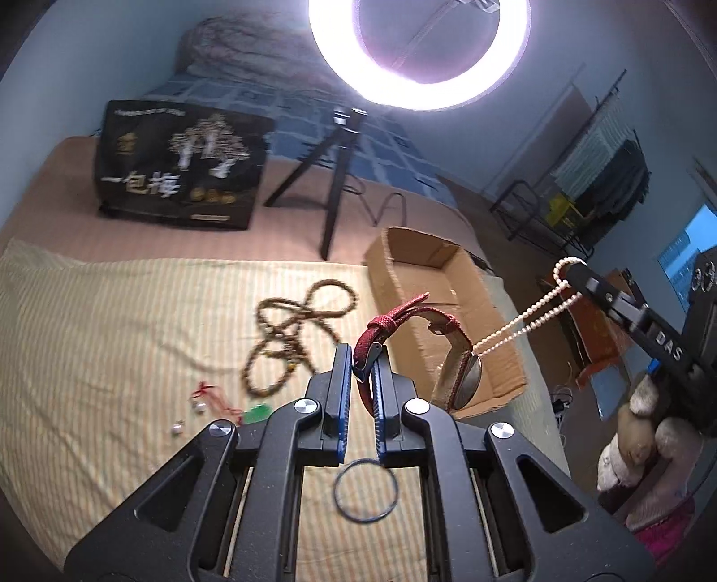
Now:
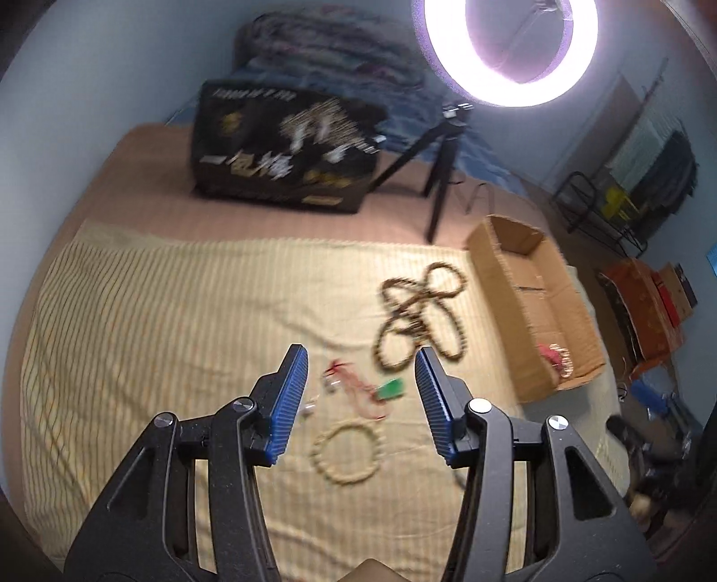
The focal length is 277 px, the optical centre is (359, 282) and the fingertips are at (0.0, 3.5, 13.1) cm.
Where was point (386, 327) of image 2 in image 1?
[258, 349]
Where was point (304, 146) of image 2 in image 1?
[191, 163]
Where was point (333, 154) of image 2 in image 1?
[218, 170]
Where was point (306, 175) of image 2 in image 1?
[193, 193]
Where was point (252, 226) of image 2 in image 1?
[145, 245]
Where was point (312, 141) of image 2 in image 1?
[199, 158]
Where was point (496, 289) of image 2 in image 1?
[390, 307]
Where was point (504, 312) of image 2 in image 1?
[397, 332]
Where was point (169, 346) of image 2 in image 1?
[66, 363]
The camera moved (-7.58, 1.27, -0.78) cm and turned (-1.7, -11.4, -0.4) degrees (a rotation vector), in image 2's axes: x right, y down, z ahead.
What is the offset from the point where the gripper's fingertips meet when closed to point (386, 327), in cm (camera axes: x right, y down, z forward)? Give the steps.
Same point in image 1: (258, 349)
Lens distortion: too large to triangulate
Depth by eye ≈ 27.9 cm
Right of the camera = (x - centre x) × depth / focal length = (386 - 359) × 27.9 / 277 = 2.7 cm
Down from the camera = (y - centre y) × depth / focal length = (327 - 282) × 27.9 / 277 = 4.5 cm
Offset = (right, down, depth) - fingertips = (2.7, 4.5, 27.9) - (0.0, 3.5, 13.1) = (2.7, 1.0, 14.8) cm
Would the fingertips close on that exact spot? no
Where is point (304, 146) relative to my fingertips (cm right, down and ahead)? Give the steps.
Same point in image 1: (191, 163)
Lens distortion: too large to triangulate
Depth by eye ≈ 29.4 cm
Right of the camera ≈ -6.5 cm
Down from the camera ≈ -16.1 cm
Offset = (right, down, depth) - fingertips = (-6.5, -16.1, 29.4) - (0.0, 3.5, 13.1) = (-6.5, -19.6, 16.3) cm
Would the fingertips close on that exact spot? no
